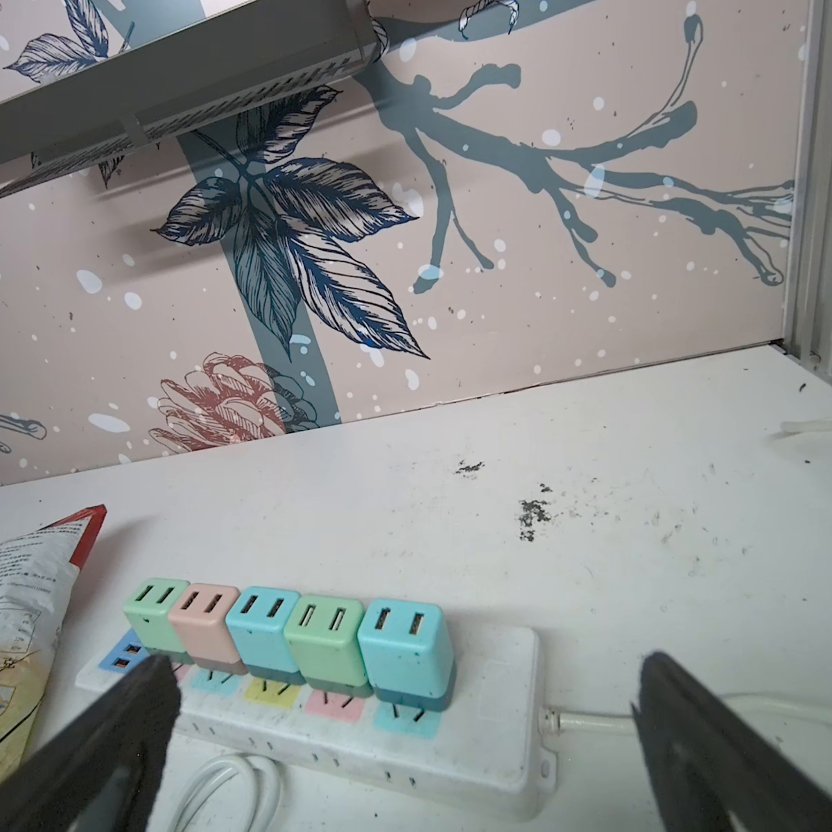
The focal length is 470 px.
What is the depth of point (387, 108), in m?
0.509
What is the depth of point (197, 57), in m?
0.359
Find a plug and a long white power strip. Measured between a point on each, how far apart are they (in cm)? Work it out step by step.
Plug: pixel (406, 645), depth ≈ 21.7 cm
Long white power strip: pixel (466, 758), depth ≈ 21.2 cm
Offset in the image plane ≈ 5.3 cm
Depth offset = 21.7 − 21.2 = 0.5 cm
Distance = √(offset in the image plane² + depth offset²) = √(5.3² + 0.5²) = 5.3 cm
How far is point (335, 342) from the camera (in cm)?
62.7
